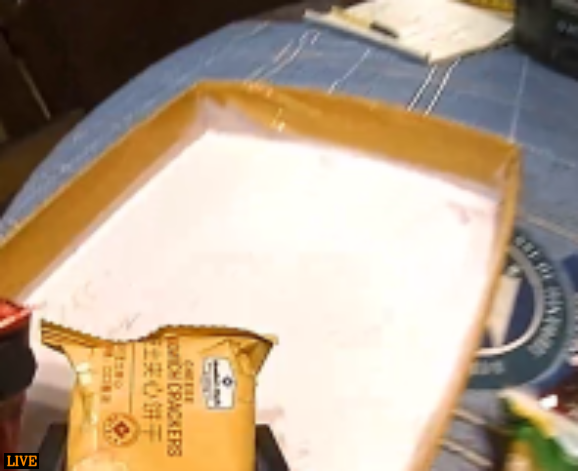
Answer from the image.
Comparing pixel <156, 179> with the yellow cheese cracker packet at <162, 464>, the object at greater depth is pixel <156, 179>.
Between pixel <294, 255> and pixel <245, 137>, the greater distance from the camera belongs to pixel <245, 137>.
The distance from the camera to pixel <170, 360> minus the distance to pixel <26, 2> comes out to -0.867 metres.
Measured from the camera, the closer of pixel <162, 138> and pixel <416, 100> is pixel <162, 138>.
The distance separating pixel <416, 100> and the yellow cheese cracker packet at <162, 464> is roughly 0.352 metres.
